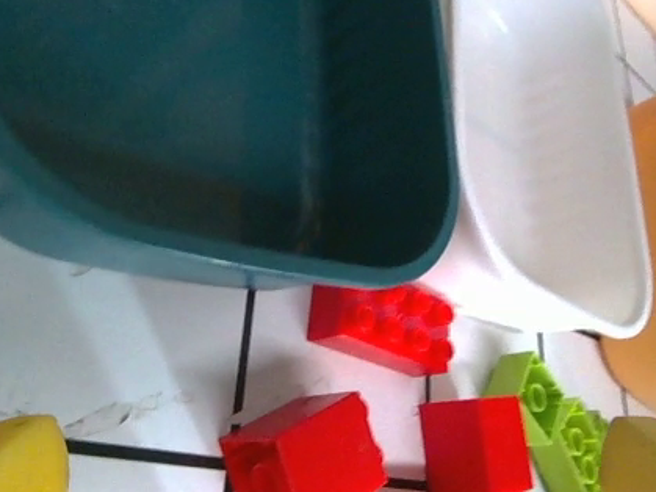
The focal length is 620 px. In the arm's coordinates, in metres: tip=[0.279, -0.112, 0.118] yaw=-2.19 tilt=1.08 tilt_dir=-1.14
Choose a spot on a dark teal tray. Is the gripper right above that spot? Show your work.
Dark teal tray: pixel (187, 46)
Spot straight below the gripper: (56, 463)
Offset right in the picture ≈ 0.022 m
Offset up in the picture ≈ 0.148 m
Picture right, in the arm's axes = (cos(yaw), sin(yaw)) = (cos(-2.19), sin(-2.19)) = (-0.580, -0.814)
Picture up, in the arm's axes = (-sin(yaw), cos(yaw)) = (0.814, -0.580)
Move = offset right · picture right + offset up · picture up = 0.022 · (-0.580, -0.814) + 0.148 · (0.814, -0.580) = (0.108, -0.104) m
Target = tip + move = (0.279, -0.112) + (0.108, -0.104) = (0.387, -0.216) m
Distance to move = √(0.108² + (-0.104)²) = 0.150 m
Lined up (within 0.02 m)? 0.150 ≥ 0.02, so no
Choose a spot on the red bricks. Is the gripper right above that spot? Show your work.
Red bricks: pixel (301, 463)
Spot straight below the gripper: (56, 463)
Offset right in the picture ≈ 0.060 m
Offset up in the picture ≈ 0.001 m
Picture right, in the arm's axes = (cos(yaw), sin(yaw)) = (cos(-2.19), sin(-2.19)) = (-0.580, -0.814)
Picture up, in the arm's axes = (-sin(yaw), cos(yaw)) = (0.814, -0.580)
Move = offset right · picture right + offset up · picture up = 0.060 · (-0.580, -0.814) + 0.001 · (0.814, -0.580) = (-0.034, -0.049) m
Target = tip + move = (0.279, -0.112) + (-0.034, -0.049) = (0.245, -0.161) m
Distance to move = √((-0.034)² + (-0.049)²) = 0.060 m
Lined up (within 0.02 m)? 0.060 ≥ 0.02, so no
